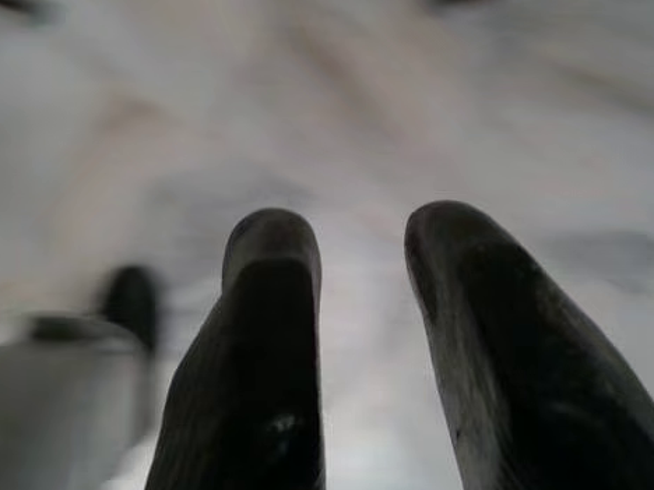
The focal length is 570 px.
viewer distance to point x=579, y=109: 31.4 inches.
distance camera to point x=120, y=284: 24.5 inches.
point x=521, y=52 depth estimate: 30.4 inches.
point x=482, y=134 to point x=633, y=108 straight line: 9.3 inches.
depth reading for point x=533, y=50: 30.6 inches.
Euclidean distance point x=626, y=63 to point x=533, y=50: 5.7 inches.
